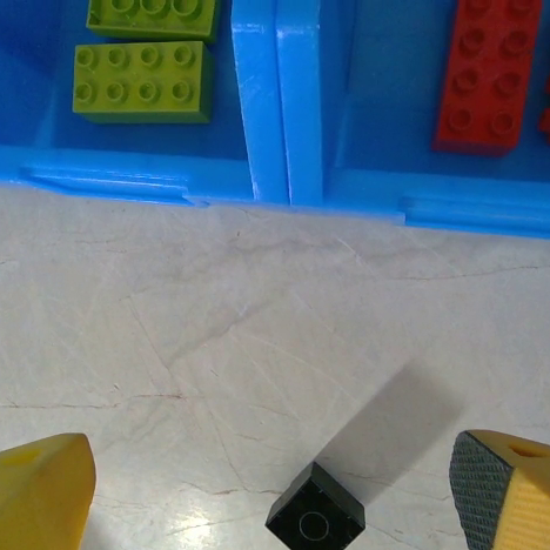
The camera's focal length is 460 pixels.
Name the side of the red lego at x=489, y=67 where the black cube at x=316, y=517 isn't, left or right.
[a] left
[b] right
[b]
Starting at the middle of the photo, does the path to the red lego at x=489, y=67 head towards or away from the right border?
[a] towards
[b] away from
[a]
